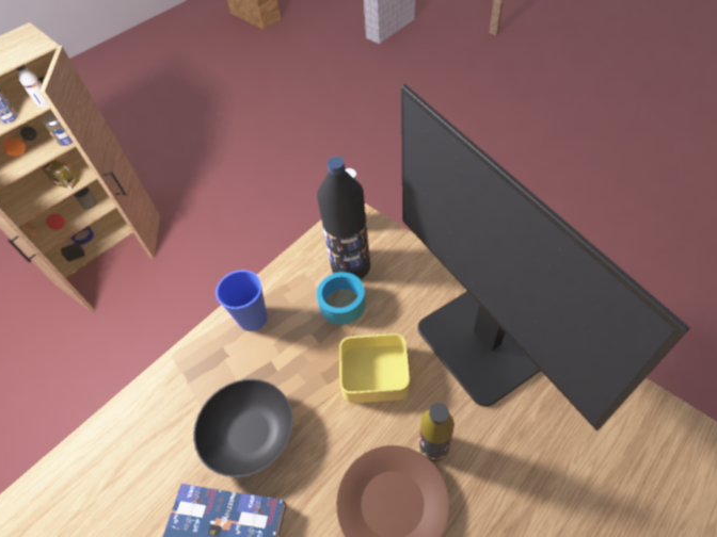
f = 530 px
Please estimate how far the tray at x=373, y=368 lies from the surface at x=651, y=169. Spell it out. Two hundred fourteen centimetres
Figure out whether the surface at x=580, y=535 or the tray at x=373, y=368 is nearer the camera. The surface at x=580, y=535
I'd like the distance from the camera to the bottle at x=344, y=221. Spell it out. Ninety-nine centimetres
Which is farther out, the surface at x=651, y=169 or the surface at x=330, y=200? The surface at x=651, y=169
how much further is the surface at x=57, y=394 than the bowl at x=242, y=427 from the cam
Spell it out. One hundred nine centimetres
